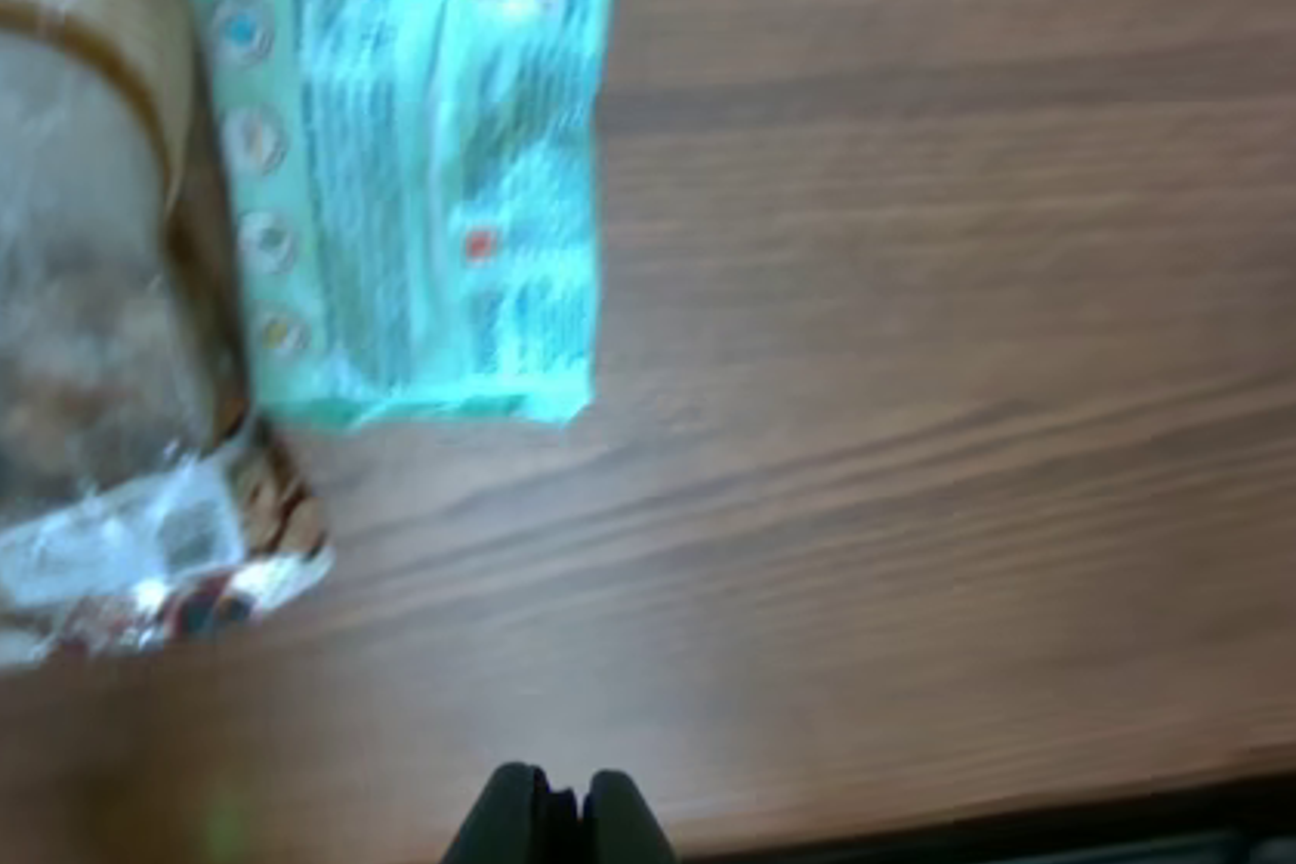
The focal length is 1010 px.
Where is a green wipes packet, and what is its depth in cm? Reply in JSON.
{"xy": [405, 16], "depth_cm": 17.6}
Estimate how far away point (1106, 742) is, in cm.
37.7
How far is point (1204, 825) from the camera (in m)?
0.396
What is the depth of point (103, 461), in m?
0.206
